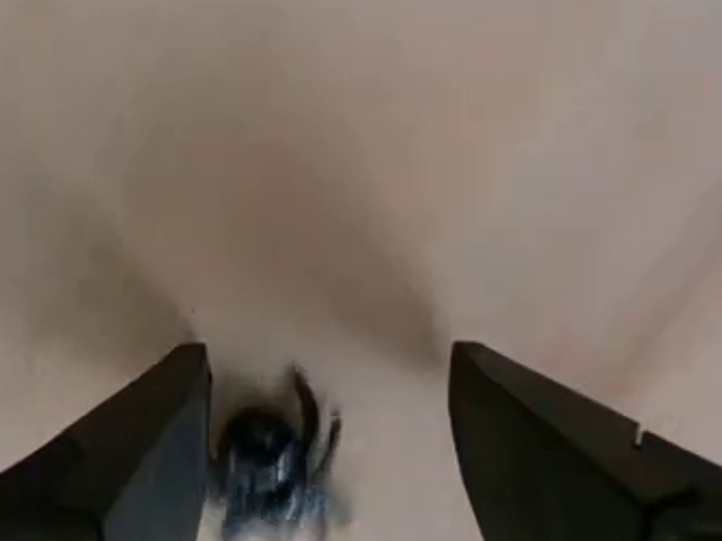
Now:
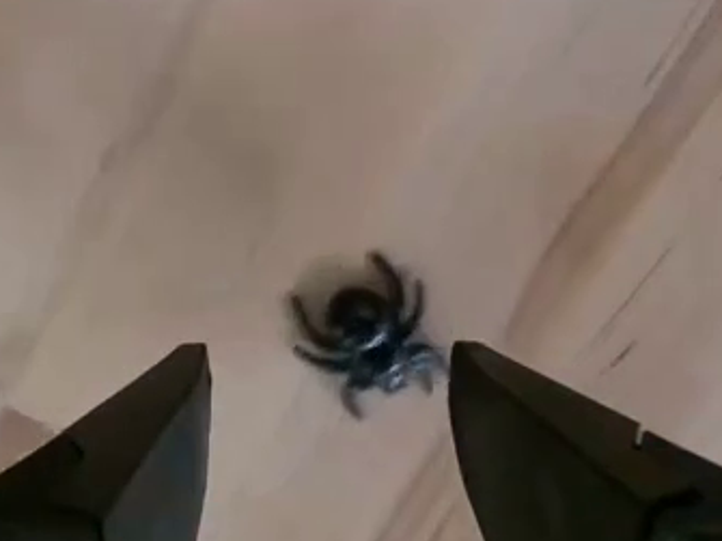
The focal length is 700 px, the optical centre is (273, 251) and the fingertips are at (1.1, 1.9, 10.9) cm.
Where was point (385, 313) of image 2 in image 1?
[290, 446]
